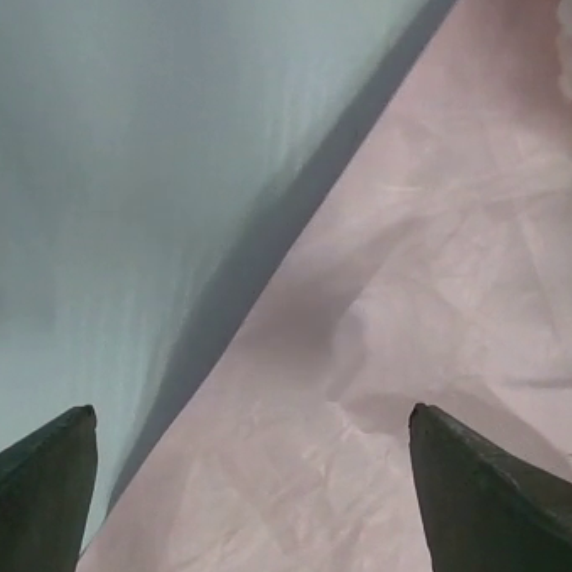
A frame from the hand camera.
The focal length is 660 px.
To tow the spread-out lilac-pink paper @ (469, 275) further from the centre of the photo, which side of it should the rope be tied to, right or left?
right
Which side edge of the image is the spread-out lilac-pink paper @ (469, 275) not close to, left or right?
left
